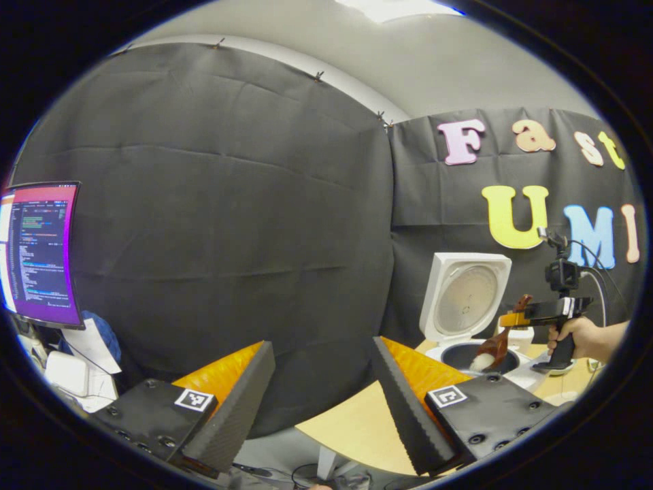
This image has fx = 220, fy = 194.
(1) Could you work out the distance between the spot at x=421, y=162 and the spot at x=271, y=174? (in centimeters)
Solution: 95.0 cm
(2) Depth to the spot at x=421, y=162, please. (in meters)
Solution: 1.179 m
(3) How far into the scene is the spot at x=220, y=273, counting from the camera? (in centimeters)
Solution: 63.2 cm
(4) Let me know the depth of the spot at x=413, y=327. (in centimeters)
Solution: 104.3 cm
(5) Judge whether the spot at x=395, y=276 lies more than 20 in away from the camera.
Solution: Yes
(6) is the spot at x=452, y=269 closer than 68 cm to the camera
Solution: Yes
